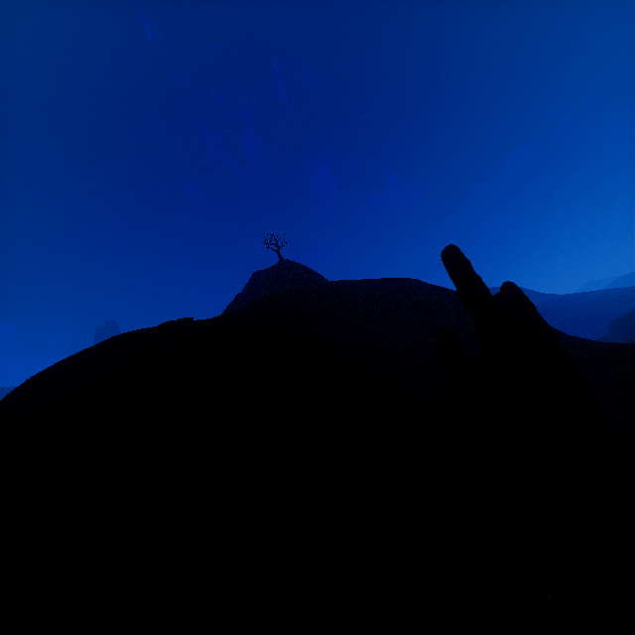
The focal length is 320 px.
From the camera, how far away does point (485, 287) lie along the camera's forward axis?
15.6 ft

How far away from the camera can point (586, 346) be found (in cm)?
1728

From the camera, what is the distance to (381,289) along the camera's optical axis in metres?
24.5

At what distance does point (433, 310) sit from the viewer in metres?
22.4

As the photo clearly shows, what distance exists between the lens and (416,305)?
22938 mm

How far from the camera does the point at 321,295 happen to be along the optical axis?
20.4m

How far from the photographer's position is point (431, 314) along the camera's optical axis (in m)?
22.2

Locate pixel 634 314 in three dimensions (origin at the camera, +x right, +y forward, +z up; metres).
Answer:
(56.63, 56.72, 0.62)

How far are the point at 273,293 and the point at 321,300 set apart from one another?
9632mm

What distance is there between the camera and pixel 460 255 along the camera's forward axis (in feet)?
16.2

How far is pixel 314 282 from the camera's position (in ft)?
99.5

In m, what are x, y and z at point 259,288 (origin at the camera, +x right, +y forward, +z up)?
(-5.92, 32.41, 2.99)

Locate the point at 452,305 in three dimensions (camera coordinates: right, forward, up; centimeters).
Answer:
(978, 2294, 90)

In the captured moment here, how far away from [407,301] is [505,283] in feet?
61.4
